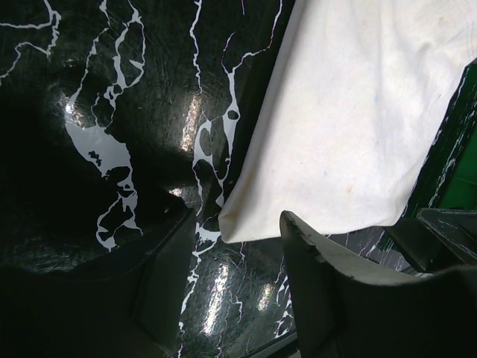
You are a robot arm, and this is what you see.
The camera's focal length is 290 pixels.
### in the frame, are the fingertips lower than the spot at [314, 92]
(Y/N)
Y

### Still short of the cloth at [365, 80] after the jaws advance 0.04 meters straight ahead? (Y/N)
Y

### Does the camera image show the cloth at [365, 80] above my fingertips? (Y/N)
Y

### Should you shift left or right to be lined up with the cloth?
right

